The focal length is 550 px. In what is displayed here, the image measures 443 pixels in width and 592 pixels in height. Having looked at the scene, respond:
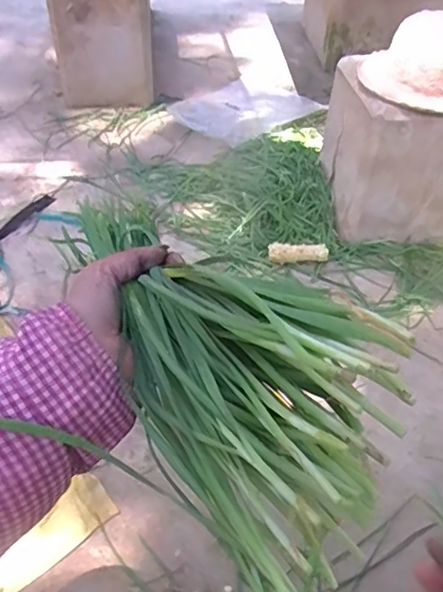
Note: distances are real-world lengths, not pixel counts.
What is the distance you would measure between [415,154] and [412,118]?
0.088m

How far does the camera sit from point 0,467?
12.15 inches

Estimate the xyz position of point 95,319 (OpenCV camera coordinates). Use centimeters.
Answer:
(-8.0, 1.5, 35.4)

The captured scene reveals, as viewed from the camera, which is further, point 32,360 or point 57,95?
point 57,95

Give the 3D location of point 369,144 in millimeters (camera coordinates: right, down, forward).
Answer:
(285, -291, 1067)

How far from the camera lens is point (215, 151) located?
159.2 centimetres

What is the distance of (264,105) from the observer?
1.680 m

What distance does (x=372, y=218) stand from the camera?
1.196 meters

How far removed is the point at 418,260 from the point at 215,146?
2.309 ft

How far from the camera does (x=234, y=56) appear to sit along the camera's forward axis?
2124 mm

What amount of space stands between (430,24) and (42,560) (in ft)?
3.612

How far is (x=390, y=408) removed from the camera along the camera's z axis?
916mm

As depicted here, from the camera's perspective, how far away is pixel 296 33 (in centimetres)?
225.4

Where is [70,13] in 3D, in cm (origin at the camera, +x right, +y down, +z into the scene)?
(-42.0, -78.8, 160.8)

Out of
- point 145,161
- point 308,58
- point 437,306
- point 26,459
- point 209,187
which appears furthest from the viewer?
point 308,58

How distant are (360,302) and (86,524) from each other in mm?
646

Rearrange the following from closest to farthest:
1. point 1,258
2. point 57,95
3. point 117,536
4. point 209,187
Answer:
point 117,536 < point 1,258 < point 209,187 < point 57,95

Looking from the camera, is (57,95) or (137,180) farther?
(57,95)

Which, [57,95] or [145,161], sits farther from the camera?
[57,95]

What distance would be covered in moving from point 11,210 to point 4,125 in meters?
0.460

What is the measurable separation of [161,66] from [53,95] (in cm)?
54.2

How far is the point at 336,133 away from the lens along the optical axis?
1.210m

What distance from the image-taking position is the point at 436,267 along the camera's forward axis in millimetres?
1175
